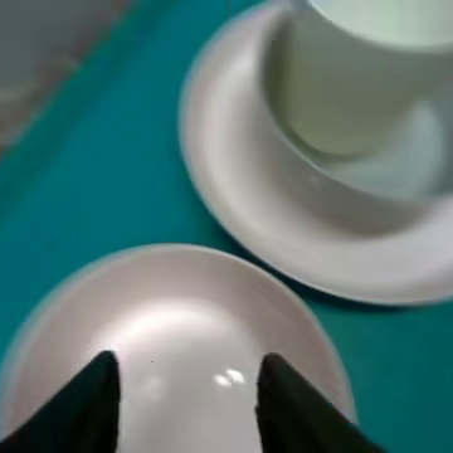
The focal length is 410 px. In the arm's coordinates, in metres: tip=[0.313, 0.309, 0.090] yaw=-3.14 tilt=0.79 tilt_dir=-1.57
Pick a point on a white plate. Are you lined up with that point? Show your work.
White plate: at (419, 262)
Spot straight below the gripper: (186, 377)
Error right in the picture ≈ 0.109 m
Error up in the picture ≈ 0.051 m
Picture right, in the arm's axes = (cos(yaw), sin(yaw)) = (cos(-3.14), sin(-3.14)) = (-1.000, -0.002)
Picture up, in the arm's axes = (-sin(yaw), cos(yaw)) = (0.002, -1.000)
Move = error right × picture right + error up × picture up = 0.109 × (-1.000, -0.002) + 0.051 × (0.002, -1.000) = (-0.109, -0.051) m
Target = tip + move = (0.313, 0.309) + (-0.109, -0.051) = (0.204, 0.258) m
Distance to move = √((-0.109)² + (-0.051)²) = 0.120 m
Lined up (within 0.02 m)? 0.120 ≥ 0.02, so no
